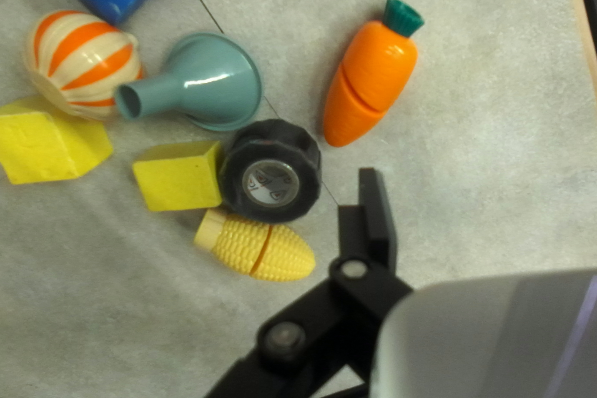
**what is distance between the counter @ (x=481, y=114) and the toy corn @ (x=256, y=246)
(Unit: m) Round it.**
0.15 meters or so.

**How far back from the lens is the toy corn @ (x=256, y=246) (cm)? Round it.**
27 centimeters or so.

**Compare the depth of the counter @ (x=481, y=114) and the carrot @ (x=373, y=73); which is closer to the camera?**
That would be the carrot.

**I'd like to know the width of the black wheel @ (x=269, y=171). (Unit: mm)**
Around 54 millimeters across.

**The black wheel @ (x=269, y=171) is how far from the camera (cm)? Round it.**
About 24 centimeters.

